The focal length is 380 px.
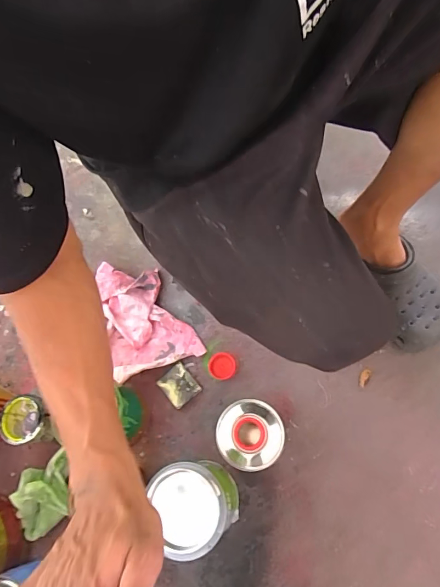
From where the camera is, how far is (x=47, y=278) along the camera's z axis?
1.121ft

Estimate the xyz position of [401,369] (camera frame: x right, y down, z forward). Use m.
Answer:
(0.297, 0.124, 0.631)

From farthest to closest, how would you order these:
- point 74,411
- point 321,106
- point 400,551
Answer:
point 400,551, point 321,106, point 74,411

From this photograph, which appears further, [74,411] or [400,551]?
[400,551]

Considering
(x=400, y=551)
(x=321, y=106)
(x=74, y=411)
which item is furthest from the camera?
(x=400, y=551)

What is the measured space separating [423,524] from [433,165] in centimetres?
49.4

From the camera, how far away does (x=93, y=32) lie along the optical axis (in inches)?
7.82

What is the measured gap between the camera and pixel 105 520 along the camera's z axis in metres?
0.31

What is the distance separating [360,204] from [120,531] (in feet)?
1.76

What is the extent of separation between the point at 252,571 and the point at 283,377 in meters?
0.29

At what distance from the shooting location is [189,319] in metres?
0.72

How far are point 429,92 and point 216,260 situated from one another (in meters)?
0.29

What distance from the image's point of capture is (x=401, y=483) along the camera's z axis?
576mm

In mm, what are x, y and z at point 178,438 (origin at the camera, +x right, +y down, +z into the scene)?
(-70, 246, 654)

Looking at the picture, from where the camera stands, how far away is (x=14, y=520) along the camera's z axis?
2.037 ft

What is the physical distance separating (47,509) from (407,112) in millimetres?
772

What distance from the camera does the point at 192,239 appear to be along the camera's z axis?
17.49 inches

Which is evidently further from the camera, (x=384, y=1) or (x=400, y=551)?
(x=400, y=551)

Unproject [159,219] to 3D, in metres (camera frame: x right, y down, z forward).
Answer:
(-0.071, -0.087, 0.449)

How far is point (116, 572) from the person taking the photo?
276mm

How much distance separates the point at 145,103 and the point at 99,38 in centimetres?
7.2

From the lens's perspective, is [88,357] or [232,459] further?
[232,459]

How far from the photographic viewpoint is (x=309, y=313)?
1.350ft
